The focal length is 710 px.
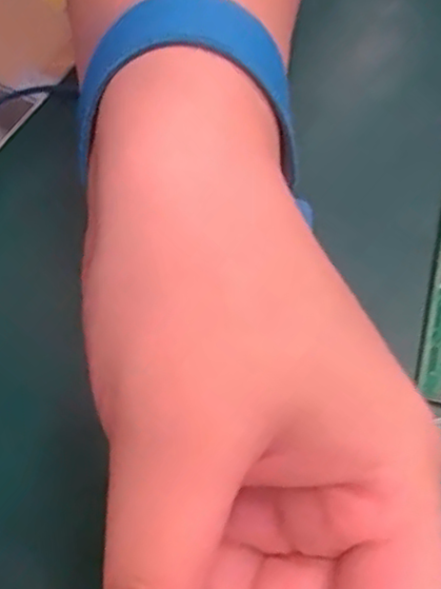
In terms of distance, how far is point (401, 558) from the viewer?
11.7cm

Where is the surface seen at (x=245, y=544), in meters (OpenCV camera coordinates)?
(0.005, 0.051, 0.139)

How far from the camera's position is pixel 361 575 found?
118 millimetres

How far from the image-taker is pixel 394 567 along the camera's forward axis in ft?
0.383

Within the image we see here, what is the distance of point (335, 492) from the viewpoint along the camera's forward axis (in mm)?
121

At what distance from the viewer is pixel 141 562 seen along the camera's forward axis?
0.369ft

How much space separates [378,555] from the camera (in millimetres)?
117

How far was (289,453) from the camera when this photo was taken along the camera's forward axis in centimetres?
12.2

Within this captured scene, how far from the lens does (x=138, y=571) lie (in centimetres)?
11.2

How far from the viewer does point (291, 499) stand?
128mm
